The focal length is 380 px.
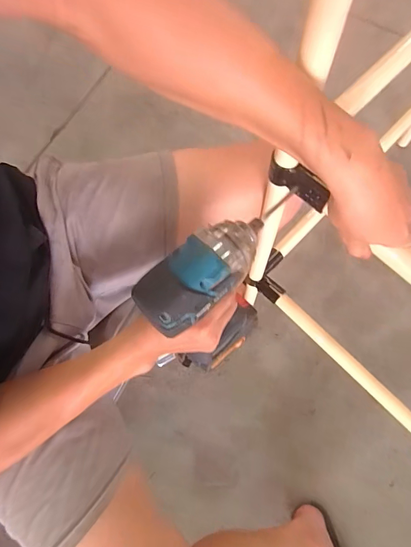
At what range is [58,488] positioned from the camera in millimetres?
400

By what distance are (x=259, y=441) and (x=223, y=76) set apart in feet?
2.581

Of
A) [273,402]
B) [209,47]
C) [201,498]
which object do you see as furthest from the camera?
[273,402]

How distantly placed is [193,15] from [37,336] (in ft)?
1.151

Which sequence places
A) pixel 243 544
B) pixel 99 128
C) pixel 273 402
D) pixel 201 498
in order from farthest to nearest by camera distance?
pixel 99 128
pixel 273 402
pixel 201 498
pixel 243 544

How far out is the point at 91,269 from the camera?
1.613 feet

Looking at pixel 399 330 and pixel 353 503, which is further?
pixel 399 330

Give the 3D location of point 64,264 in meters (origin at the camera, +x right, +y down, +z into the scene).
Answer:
(-0.167, -0.008, 0.459)

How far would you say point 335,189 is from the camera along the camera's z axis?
305 mm

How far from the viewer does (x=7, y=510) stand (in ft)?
1.327

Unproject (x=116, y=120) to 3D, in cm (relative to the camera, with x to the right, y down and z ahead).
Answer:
(-25.5, -43.5, 115.3)

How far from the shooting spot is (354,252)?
0.379 metres

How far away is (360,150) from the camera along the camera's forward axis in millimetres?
291

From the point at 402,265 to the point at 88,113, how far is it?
3.328 ft

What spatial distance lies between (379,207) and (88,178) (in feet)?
1.120

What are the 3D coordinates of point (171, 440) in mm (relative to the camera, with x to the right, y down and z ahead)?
(-76, 381, 843)

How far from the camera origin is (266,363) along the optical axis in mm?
911

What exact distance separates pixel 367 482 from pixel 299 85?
0.860 meters

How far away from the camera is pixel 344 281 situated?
100.4cm

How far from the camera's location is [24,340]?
43.5 centimetres

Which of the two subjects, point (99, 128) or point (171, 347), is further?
point (99, 128)

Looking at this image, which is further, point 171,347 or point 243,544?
point 243,544

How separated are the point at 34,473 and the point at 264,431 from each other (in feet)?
1.897
